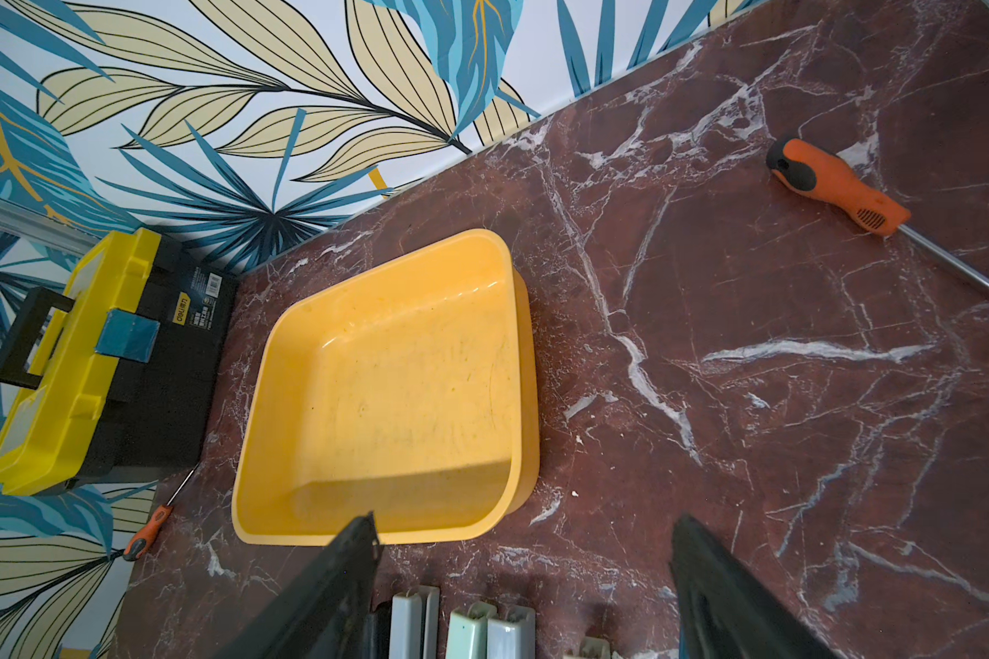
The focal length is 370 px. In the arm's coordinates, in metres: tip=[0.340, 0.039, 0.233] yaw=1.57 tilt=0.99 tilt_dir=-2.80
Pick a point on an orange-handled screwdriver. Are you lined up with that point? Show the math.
Orange-handled screwdriver: pixel (810, 171)
Spot straight below the gripper: (657, 521)
Error right in the image ≈ 0.147 m
Error up in the image ≈ 0.221 m
Image right, in the arm's axes = (cos(yaw), sin(yaw)) = (cos(1.57), sin(1.57)) = (0.001, 1.000)
Image up, in the arm's axes = (-sin(yaw), cos(yaw)) = (-1.000, 0.001)
Move = error right · image right + error up · image up = 0.147 · (0.001, 1.000) + 0.221 · (-1.000, 0.001) = (-0.221, 0.147) m
Goal = tip + move = (0.340, 0.039) + (-0.221, 0.147) = (0.119, 0.186) m
Distance to move = √((-0.221)² + 0.147²) = 0.265 m
Lined up (within 0.02 m)? 0.265 ≥ 0.02, so no
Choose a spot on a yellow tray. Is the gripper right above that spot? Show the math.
Yellow tray: pixel (391, 423)
Spot straight below the gripper: (657, 521)
Error right in the image ≈ -0.271 m
Error up in the image ≈ 0.088 m
Image right, in the arm's axes = (cos(yaw), sin(yaw)) = (cos(1.57), sin(1.57)) = (0.001, 1.000)
Image up, in the arm's axes = (-sin(yaw), cos(yaw)) = (-1.000, 0.001)
Move = error right · image right + error up · image up = -0.271 · (0.001, 1.000) + 0.088 · (-1.000, 0.001) = (-0.088, -0.271) m
Goal = tip + move = (0.340, 0.039) + (-0.088, -0.271) = (0.252, -0.232) m
Distance to move = √((-0.088)² + (-0.271)²) = 0.285 m
Lined up (within 0.02 m)? 0.285 ≥ 0.02, so no
